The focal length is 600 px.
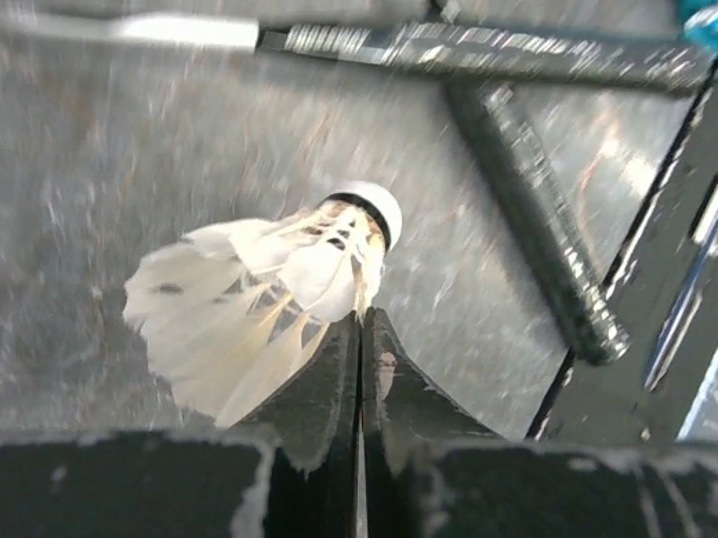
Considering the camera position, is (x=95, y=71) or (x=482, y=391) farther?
(x=482, y=391)

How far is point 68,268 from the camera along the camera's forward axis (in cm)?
21.2

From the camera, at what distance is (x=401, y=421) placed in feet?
0.264

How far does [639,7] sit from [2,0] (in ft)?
1.003

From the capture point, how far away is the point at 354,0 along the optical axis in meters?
0.245

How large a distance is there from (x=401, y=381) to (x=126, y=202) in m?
0.157

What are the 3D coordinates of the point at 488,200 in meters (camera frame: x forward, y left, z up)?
(0.291, -0.064, 0.034)

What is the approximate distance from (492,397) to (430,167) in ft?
0.414

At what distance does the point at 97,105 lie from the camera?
0.208 metres

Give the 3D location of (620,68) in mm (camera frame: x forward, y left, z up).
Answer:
(250, -113, 86)

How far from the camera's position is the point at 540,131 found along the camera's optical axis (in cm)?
30.0

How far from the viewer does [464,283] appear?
29.3cm

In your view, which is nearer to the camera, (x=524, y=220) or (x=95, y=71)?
(x=95, y=71)

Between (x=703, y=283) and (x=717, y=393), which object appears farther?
(x=717, y=393)

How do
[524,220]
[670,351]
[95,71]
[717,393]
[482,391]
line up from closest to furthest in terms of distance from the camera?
[95,71], [524,220], [482,391], [670,351], [717,393]

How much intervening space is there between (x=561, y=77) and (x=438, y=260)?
0.318 feet

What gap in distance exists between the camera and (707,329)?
15.10 inches

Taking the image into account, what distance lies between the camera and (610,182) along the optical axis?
12.96 inches

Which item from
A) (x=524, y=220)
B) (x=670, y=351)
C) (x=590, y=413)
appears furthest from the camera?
(x=670, y=351)

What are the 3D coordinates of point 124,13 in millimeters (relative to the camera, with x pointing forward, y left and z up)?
(207, 82, 90)

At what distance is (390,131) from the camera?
0.858ft

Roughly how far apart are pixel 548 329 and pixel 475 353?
1.96 inches

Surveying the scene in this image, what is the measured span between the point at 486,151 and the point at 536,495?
0.825ft
